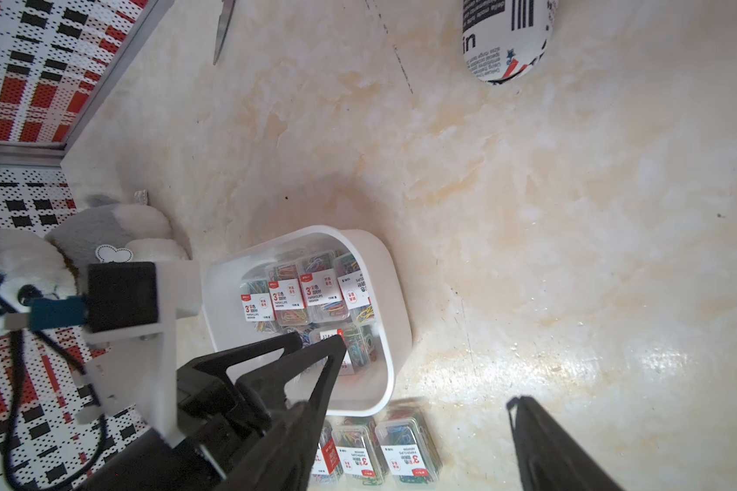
Question: Estimate the left/right move needed to align the gripper with the white storage box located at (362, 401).
Answer: That's 4.7 cm to the left.

Question: Is the white storage box beyond where the jaws end up after a 30 cm advance along their pointing direction?
Answer: no

